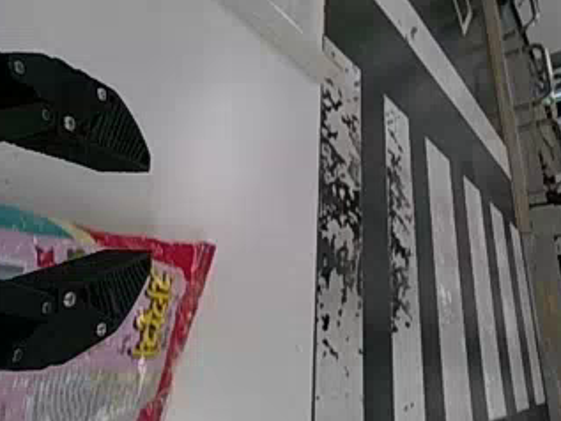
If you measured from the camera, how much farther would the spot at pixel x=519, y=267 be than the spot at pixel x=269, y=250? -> 4.6 m.
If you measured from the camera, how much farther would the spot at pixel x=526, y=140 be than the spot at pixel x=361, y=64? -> 4.0 m.
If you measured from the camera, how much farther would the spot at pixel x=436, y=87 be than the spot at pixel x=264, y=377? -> 3.3 m.
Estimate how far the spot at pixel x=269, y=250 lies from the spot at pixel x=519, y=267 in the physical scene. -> 5.6 m.
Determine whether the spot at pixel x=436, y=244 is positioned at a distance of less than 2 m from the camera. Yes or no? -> No.
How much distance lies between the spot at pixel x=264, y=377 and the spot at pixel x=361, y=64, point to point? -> 2.5 m.
